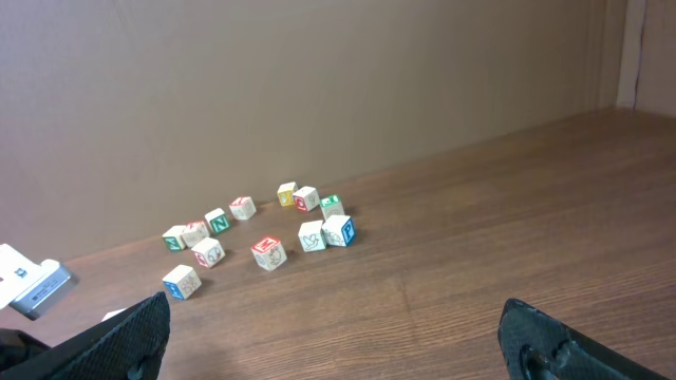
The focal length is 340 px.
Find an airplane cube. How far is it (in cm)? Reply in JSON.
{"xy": [182, 281], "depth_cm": 43.3}
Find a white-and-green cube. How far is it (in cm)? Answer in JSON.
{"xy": [332, 204], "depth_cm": 50.1}
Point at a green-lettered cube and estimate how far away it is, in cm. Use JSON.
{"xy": [217, 220], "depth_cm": 57.6}
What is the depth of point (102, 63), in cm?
52.6
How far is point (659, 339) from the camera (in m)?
0.242
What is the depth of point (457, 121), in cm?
61.4
